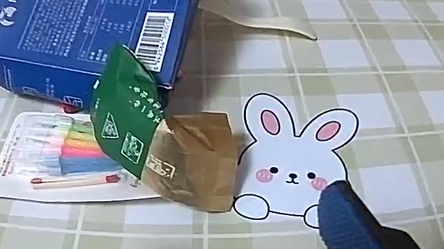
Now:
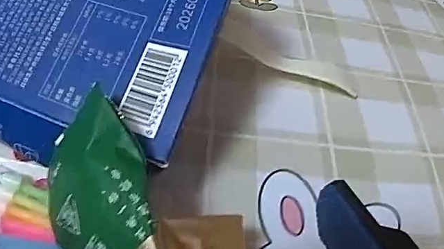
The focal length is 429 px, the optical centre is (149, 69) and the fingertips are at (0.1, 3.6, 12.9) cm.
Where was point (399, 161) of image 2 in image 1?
[354, 79]
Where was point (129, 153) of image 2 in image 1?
[144, 77]
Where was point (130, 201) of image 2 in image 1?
[147, 102]
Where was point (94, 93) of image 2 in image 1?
[116, 46]
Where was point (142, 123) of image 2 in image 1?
[151, 63]
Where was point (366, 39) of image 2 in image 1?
out of view
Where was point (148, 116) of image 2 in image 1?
[154, 58]
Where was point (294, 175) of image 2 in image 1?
[269, 96]
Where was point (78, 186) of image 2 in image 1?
[113, 106]
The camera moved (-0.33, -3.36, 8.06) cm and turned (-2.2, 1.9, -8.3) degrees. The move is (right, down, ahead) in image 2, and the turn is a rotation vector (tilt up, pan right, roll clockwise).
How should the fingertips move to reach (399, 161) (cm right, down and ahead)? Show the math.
In image 1: (354, 79)
Lens distortion: too large to triangulate
Depth by eye ≈ 20.1 cm
Right of the camera ≈ 13.6 cm
Down from the camera ≈ 5.0 cm
Offset = (right, down, depth) - fingertips = (13.6, 5.0, 20.1) - (0.1, 3.6, 12.9) = (13.5, 1.4, 7.2) cm
Between the fingers? no
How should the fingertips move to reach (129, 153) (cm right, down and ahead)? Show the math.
In image 1: (144, 77)
Lens distortion: small
Without the rotation = (144, 77) rotated by (2.2, -1.9, 8.3) degrees = (130, 59)
Disparity in y = 59 - 153 = -94 px
Pixels from centre = 59 - 69 = -10 px
Depth = (focal length * move down - pixels from centre * move ahead) / disparity = (429 * (-3.36) - (-10) * 8.06) / (-94) = (-1441.44 - (-80.6)) / (-94) = -1360.84 / (-94) = 14.5 cm
Right of the camera = (x - centre x) * depth / focal length = (129 - 149) * 14.5 / 429 = -0.7 cm
Down from the camera = (y - centre y) * depth / focal length = (153 - 69) * 14.5 / 429 = 2.8 cm
Offset = (right, down, depth) - fingertips = (-0.7, 2.8, 14.5) - (0.1, 3.6, 12.9) = (-0.8, -0.8, 1.6) cm
Between the fingers? no
